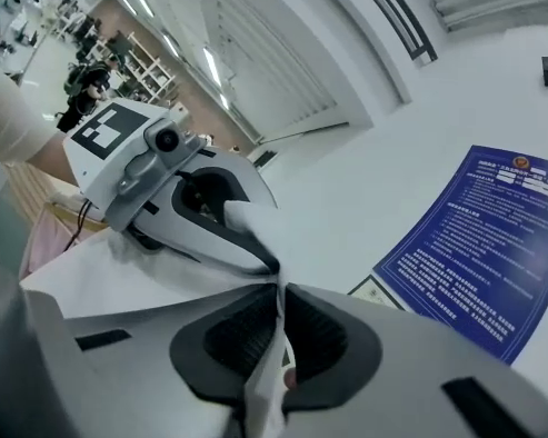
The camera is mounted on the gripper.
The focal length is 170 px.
**Question:** Going by depth from the camera, is the point at x=414, y=295 the nearer one relative to the point at x=366, y=297?
**Answer:** yes

**Question:** Can you tell how far the point at x=277, y=181 is from the camera?
**Answer:** about 52.2 inches

**Question:** What's the camera's distance to the point at x=210, y=127?
**Answer:** about 225.7 inches

